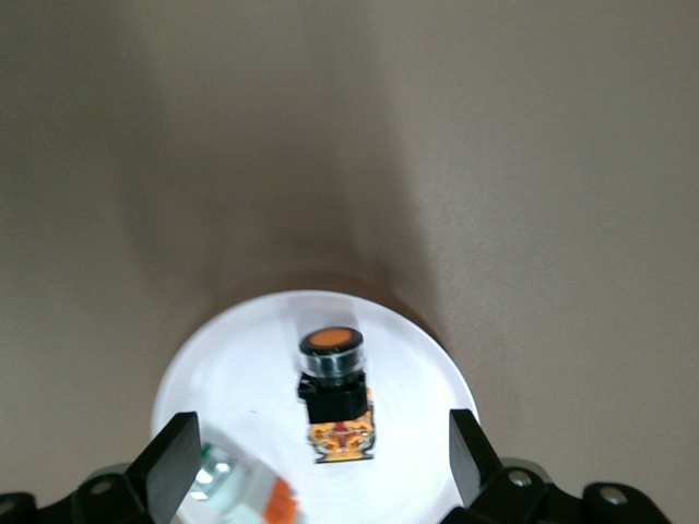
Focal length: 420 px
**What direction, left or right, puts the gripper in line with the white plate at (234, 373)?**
left

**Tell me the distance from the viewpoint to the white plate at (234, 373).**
24.6 cm

